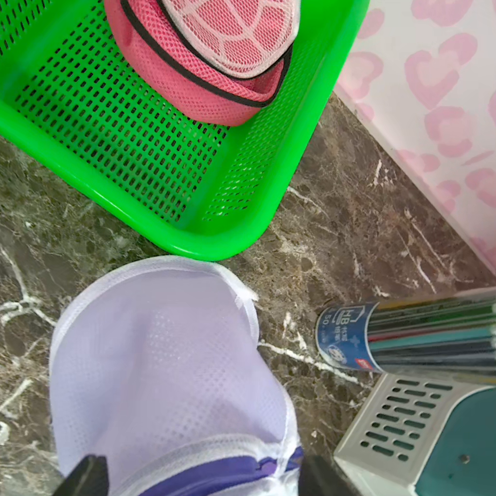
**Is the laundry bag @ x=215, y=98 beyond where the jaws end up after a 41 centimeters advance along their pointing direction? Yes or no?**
no

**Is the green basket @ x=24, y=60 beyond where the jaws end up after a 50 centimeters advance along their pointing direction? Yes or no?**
no

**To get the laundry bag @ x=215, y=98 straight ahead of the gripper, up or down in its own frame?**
Shift up.

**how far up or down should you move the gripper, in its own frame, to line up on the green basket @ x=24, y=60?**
It's 4.9 inches up.

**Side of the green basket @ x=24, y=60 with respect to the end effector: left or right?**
It's left for the green basket @ x=24, y=60.

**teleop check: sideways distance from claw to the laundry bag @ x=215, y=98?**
Something like 0.5 inches to the right.

